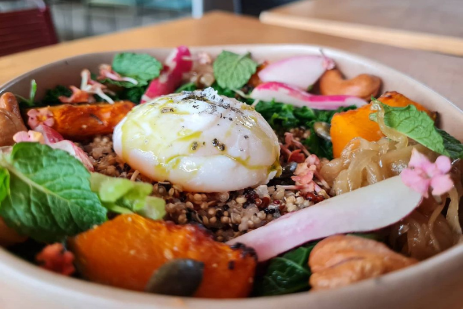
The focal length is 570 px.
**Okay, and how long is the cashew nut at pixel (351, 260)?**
Roughly 28 millimetres at its longest.

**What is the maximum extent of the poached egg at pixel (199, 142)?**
Best guess, 56 millimetres.

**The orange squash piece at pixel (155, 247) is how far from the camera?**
Maybe 148 millimetres.

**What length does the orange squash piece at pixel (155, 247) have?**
Somewhere around 49 millimetres.

